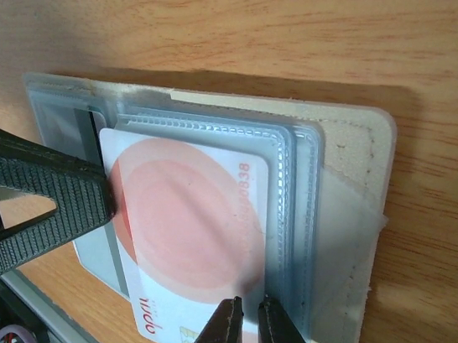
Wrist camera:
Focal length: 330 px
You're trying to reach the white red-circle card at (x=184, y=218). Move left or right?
Left
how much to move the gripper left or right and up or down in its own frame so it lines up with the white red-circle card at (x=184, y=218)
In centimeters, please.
1.9 centimeters left / 2.5 centimeters up
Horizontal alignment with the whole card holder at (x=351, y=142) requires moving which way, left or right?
Right
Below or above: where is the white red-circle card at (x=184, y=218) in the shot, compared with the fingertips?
Above
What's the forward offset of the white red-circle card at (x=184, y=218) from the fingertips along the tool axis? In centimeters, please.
1.2 centimeters
